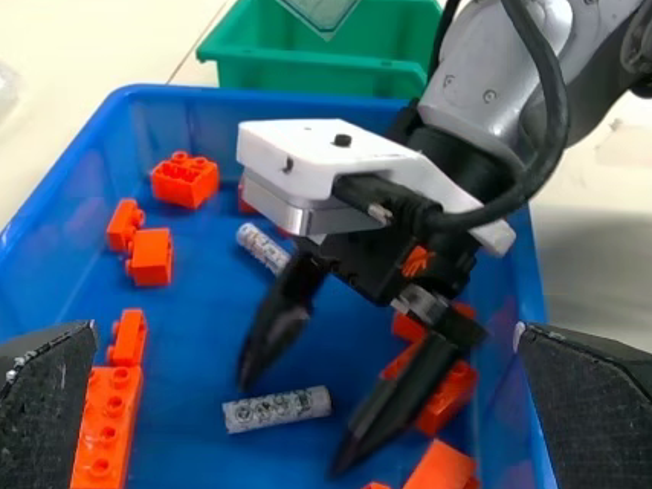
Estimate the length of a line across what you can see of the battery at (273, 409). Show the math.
True size ≈ 4.5 cm
Edge pixels: (225, 418), (330, 399)
Size in pixels = √((330 − 225)² + (418 − 399)²) = 107 px
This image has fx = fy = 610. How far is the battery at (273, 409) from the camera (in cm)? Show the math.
Distance = focal length × true size ÷ size in pixels = 610 × 4.5 ÷ 107 = 25.7 cm
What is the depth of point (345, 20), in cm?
46.2
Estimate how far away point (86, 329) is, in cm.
9.6
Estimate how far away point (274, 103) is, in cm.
36.2
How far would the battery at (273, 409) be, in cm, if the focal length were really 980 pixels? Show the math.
Distance = focal length × true size ÷ size in pixels = 980 × 4.5 ÷ 107 = 41.2 cm
